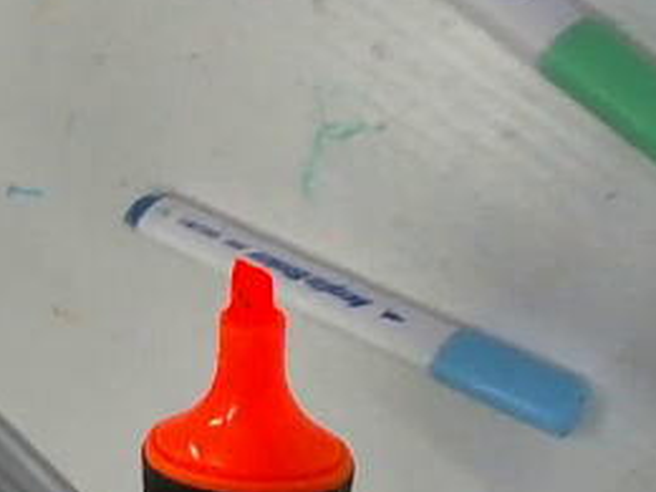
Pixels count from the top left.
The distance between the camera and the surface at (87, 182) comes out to 27.7 centimeters.
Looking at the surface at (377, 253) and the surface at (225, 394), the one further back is the surface at (377, 253).
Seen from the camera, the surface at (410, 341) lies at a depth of 21.5 centimeters.
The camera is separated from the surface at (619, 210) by 19.4 centimeters.
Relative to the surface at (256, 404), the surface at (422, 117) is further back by 9.7 centimeters.
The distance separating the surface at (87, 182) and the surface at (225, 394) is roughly 17.2 centimeters.
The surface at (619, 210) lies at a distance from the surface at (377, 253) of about 5.6 centimeters.
